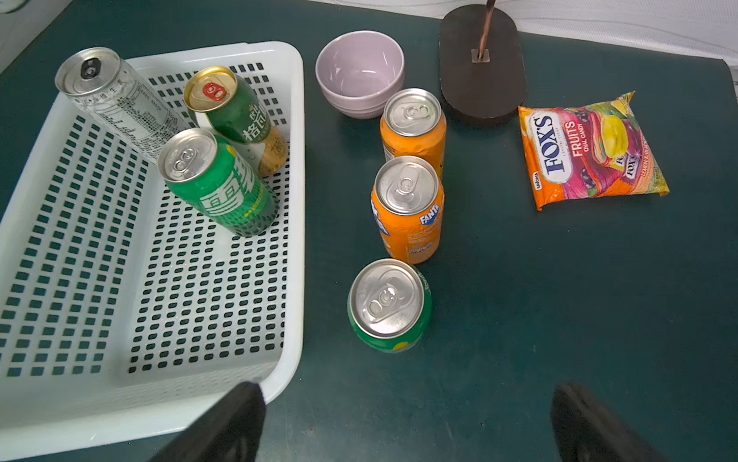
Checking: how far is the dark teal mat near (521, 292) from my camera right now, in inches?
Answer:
13 inches or so.
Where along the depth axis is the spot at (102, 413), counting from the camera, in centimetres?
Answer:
Roughly 24 centimetres.
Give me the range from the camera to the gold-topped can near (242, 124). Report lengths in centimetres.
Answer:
Depth: 34 centimetres.
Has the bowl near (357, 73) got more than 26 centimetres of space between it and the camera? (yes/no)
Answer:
yes
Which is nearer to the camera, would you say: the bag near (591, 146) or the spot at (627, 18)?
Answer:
the bag near (591, 146)
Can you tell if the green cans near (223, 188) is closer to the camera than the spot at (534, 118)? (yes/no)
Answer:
yes
